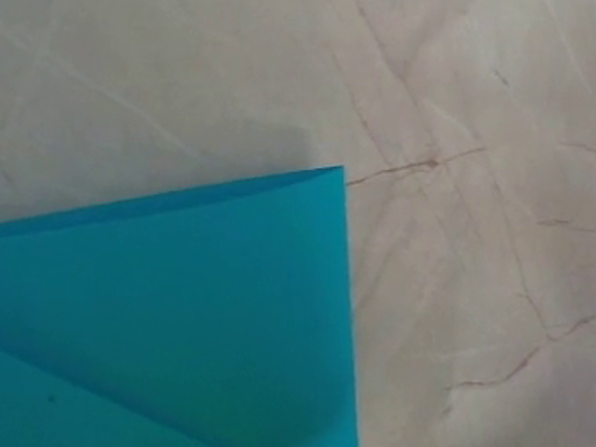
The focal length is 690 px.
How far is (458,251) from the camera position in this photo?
126mm

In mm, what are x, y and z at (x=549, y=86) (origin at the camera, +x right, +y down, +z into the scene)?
(51, -28, 135)

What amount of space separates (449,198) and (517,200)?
21mm

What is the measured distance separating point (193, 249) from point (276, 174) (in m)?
0.018

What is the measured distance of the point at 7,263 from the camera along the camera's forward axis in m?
0.078

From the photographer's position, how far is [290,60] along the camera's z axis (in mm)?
100

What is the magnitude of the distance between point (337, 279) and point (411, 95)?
0.110 ft

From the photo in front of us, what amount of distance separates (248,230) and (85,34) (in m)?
0.031

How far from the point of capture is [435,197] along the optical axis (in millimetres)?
121

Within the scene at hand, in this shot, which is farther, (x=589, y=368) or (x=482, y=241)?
(x=589, y=368)

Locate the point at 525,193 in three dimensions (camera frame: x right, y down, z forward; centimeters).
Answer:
(4.6, -0.6, 13.6)

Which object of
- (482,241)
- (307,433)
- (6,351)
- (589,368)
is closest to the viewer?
(6,351)

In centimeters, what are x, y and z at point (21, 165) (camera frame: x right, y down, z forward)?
(-3.0, -0.6, 8.2)

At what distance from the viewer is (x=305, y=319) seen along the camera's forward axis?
103mm

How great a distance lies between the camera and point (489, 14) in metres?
0.122

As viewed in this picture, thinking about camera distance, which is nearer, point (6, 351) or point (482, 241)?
point (6, 351)

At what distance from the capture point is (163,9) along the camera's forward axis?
0.290 ft

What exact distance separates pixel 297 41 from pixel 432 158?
0.110ft

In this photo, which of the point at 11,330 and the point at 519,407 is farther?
the point at 519,407

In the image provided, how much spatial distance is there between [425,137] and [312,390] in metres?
0.046

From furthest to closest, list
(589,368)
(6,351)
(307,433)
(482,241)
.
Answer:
(589,368), (482,241), (307,433), (6,351)

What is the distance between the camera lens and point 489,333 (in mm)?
135

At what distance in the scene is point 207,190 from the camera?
0.094 meters
